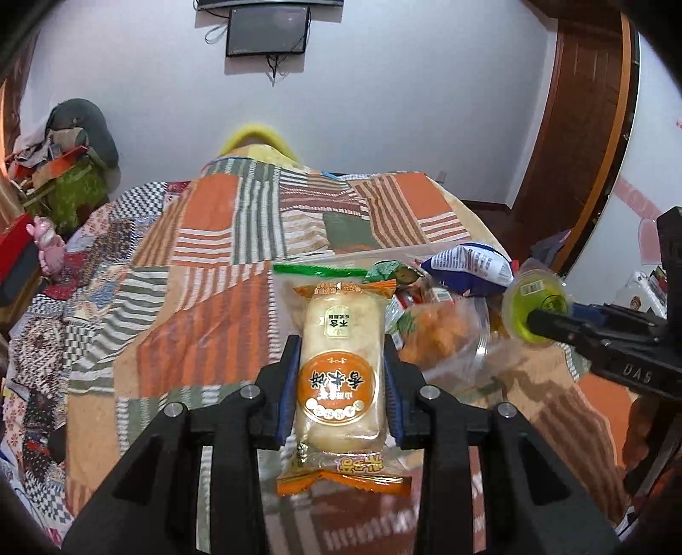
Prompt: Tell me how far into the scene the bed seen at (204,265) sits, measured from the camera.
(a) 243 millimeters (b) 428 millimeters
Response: b

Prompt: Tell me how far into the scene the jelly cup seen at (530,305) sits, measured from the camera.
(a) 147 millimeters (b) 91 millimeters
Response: a

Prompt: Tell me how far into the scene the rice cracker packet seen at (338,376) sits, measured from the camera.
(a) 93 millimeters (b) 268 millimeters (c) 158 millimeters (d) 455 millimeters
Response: a

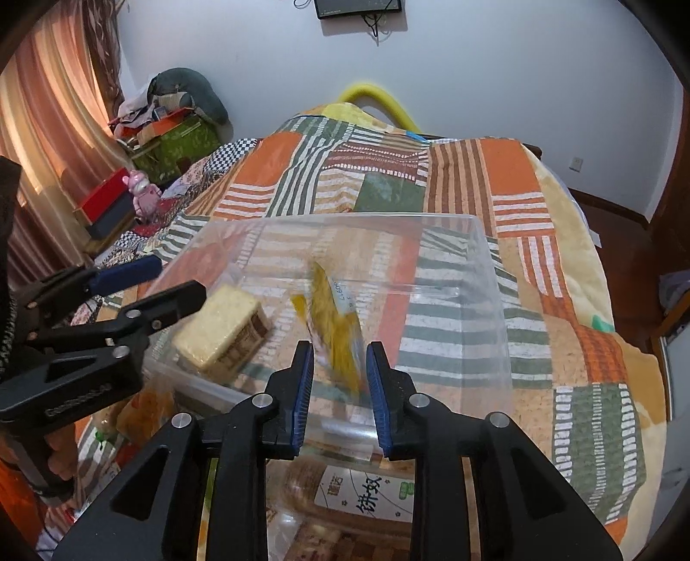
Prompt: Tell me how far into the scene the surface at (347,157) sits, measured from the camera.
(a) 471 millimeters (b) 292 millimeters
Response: a

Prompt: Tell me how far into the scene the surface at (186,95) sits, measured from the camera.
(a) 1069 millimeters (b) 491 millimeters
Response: a

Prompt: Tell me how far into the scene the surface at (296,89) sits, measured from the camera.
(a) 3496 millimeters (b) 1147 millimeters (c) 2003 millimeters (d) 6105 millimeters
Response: b

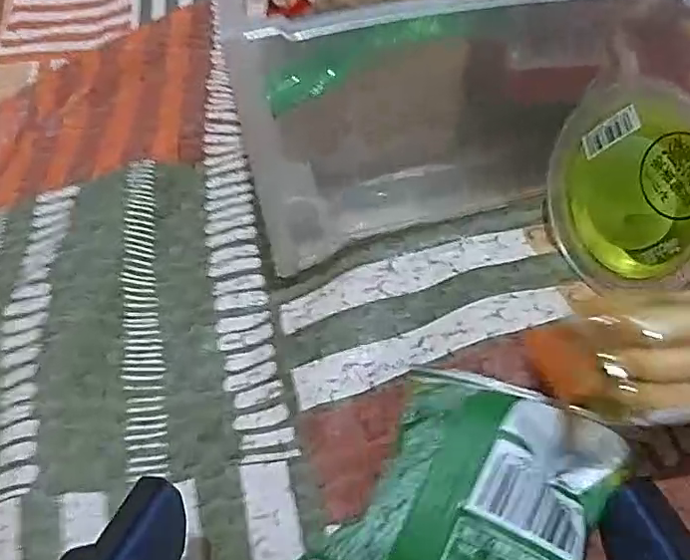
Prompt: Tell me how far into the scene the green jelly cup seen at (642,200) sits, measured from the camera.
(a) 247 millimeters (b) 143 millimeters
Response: b

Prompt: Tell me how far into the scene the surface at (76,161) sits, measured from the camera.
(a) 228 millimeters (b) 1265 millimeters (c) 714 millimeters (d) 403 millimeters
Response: a

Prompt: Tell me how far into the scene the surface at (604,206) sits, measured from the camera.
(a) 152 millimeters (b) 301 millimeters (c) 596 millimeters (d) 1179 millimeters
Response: a

